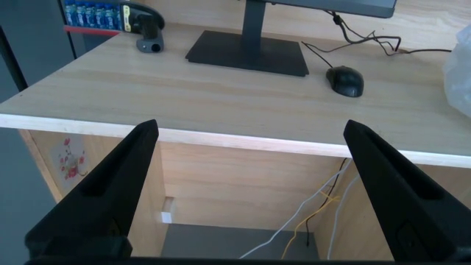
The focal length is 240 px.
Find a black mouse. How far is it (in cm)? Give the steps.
Position in the image: (344, 76)
Edge pixels: (326, 74), (362, 87)
Size in the image = √((362 − 326)² + (87 − 74)²) = 38 px
Real size ≈ 6.2 cm
Depth = focal length × real size ÷ size in the image = 240 × 6.2 ÷ 38 = 39.2 cm
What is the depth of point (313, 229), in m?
1.094
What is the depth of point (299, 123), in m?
0.296
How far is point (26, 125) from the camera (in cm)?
25.5
